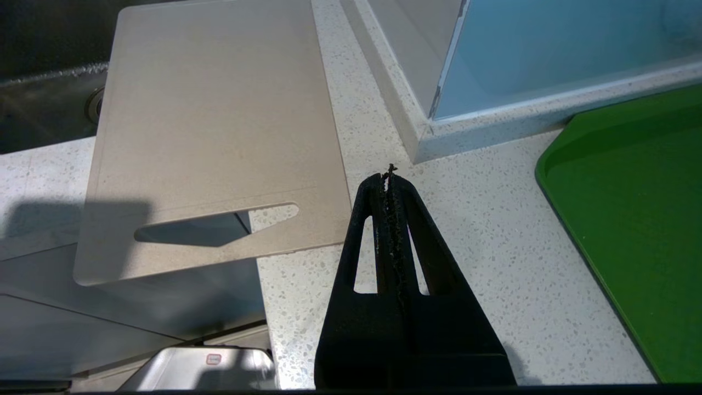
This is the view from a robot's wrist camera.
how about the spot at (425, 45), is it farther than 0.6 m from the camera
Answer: Nope
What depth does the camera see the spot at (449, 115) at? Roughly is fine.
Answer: It's about 0.34 m away.
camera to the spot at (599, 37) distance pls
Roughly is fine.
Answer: About 0.30 m from the camera.
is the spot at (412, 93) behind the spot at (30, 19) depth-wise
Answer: Nope
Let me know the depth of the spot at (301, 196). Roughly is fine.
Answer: Roughly 0.34 m.
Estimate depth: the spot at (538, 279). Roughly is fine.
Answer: Somewhere near 0.31 m.
